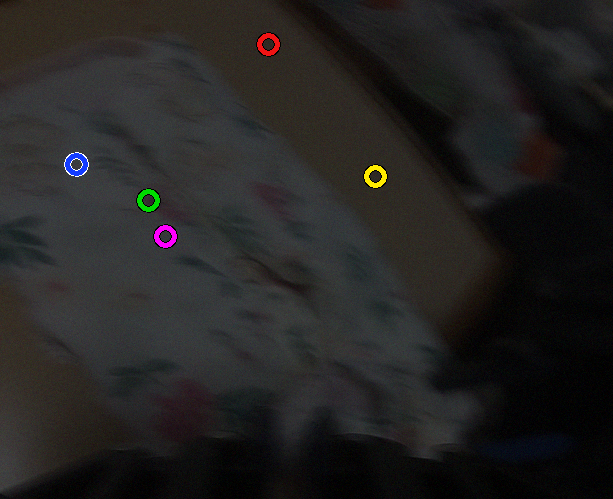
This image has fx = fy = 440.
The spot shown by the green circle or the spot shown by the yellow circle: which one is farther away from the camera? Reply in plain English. The spot shown by the yellow circle, I'd say.
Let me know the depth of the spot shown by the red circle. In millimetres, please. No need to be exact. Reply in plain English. Around 338 millimeters.
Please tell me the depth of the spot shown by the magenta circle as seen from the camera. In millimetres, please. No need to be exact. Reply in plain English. I'd estimate 187 millimeters.
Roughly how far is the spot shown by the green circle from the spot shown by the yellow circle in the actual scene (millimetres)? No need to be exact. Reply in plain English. 178 millimeters
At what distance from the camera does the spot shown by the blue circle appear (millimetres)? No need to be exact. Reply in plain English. It's about 180 millimeters away.
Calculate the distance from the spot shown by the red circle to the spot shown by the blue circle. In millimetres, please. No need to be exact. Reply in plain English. Estimated: 217 millimeters.
